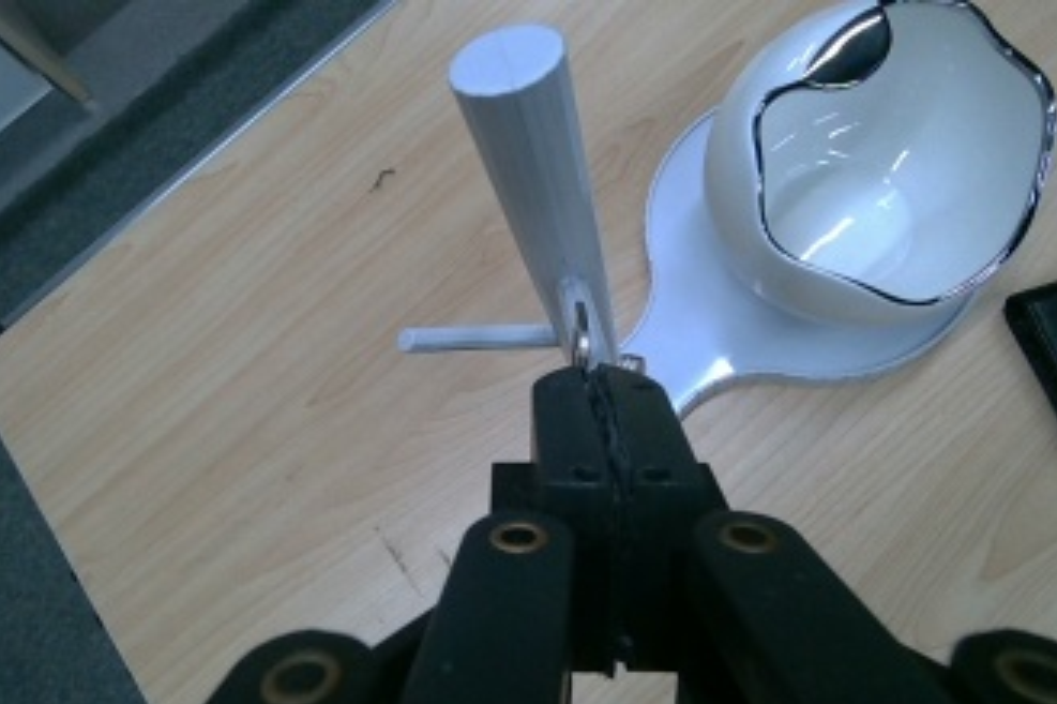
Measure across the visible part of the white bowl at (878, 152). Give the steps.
Actual size ≈ 13.5 cm
Edges: (708, 162), (1045, 162)
Size in pixels = 1045 - 708 = 337 px
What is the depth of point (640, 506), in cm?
8.4
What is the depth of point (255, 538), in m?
0.38
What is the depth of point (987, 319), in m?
0.34
